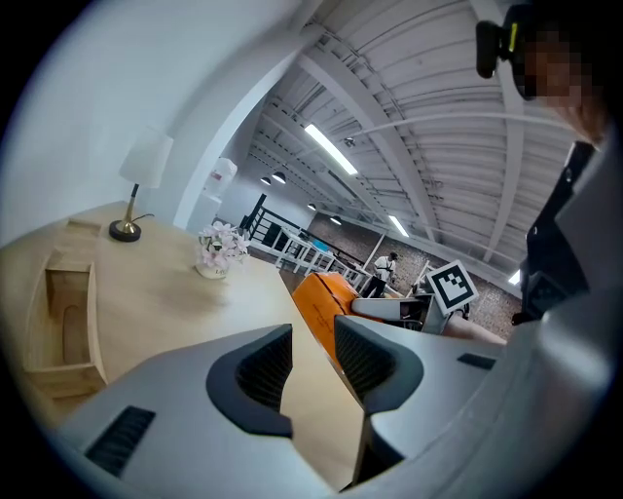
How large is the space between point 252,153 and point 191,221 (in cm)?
409.7

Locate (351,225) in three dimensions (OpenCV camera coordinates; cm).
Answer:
(126.7, -69.7, 480.0)

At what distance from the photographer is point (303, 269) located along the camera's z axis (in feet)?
12.899

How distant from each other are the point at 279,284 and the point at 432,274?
708mm

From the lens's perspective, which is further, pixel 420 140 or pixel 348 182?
pixel 348 182

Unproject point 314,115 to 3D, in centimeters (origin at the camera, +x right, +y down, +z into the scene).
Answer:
(1.6, -243.6, 219.6)

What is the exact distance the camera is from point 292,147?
12.691 ft

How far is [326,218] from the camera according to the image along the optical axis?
499.5 centimetres

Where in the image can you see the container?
(93, 322)

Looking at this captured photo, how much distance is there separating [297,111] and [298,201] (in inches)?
115.71

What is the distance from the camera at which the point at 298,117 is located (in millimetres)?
2439

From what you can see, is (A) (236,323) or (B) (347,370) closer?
(B) (347,370)

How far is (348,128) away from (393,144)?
36.24 inches

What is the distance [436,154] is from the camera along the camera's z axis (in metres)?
1.588

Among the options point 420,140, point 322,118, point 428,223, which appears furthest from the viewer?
point 428,223

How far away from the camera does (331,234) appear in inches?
192.60

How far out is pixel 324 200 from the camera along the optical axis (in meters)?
4.928

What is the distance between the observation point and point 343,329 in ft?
0.316

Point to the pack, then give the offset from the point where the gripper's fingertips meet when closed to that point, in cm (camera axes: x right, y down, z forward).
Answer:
(325, 296), offset (1.0, 2.7, 11.5)
